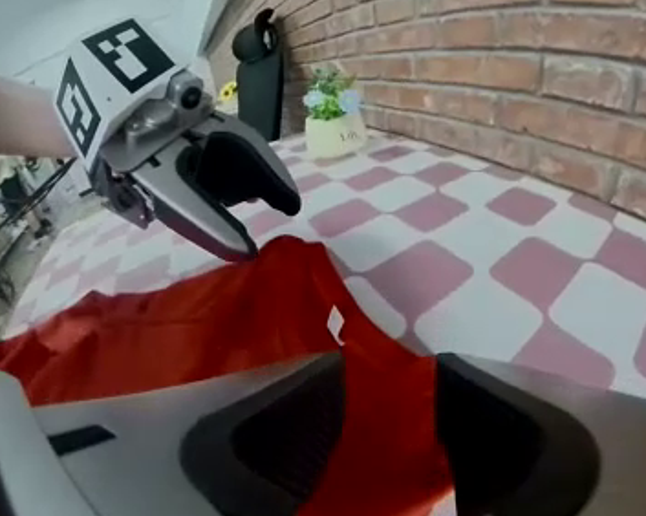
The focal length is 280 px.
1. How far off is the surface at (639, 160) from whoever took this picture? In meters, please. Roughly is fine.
roughly 0.16 m
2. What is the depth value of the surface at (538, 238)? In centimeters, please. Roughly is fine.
roughly 22 cm
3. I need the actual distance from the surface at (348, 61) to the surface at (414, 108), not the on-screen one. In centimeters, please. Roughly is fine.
roughly 26 cm
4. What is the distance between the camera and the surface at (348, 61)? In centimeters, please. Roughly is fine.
roughly 59 cm
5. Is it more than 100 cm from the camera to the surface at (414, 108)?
no
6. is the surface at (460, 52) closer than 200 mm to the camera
no
